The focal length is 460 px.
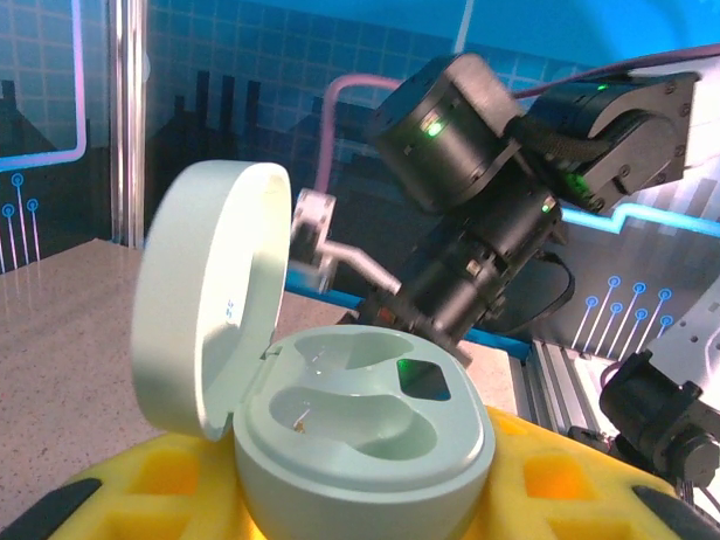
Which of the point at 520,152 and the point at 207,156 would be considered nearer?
the point at 520,152

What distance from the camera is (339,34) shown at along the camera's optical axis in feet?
2.123

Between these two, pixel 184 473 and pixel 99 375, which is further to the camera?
pixel 99 375

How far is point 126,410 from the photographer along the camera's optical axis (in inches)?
17.05

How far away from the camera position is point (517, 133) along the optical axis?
0.783ft

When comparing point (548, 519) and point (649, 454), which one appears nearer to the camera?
point (548, 519)

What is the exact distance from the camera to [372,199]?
0.719 m

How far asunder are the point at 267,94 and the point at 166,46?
17.9 cm

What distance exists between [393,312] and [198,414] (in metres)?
0.173

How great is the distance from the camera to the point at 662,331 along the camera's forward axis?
2.271ft

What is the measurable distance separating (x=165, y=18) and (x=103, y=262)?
0.389m

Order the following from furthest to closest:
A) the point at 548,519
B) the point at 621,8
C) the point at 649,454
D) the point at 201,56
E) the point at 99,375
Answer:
the point at 201,56
the point at 621,8
the point at 99,375
the point at 649,454
the point at 548,519

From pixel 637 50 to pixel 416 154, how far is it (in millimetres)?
527

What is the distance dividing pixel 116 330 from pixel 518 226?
1.610ft

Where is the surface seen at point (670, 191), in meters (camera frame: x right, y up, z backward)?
(0.430, 0.109, -0.626)

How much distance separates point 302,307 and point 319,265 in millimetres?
436

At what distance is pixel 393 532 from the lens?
6.1cm

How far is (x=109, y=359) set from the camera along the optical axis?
1.624 ft

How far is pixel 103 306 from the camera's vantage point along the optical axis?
58.8cm

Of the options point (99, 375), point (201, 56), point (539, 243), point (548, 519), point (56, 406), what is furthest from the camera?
point (201, 56)

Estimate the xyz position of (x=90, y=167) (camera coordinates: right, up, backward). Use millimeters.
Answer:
(-431, 164, -718)

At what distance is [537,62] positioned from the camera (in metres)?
0.607

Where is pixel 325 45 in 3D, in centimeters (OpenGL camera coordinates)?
(-5.0, 32.7, -65.6)
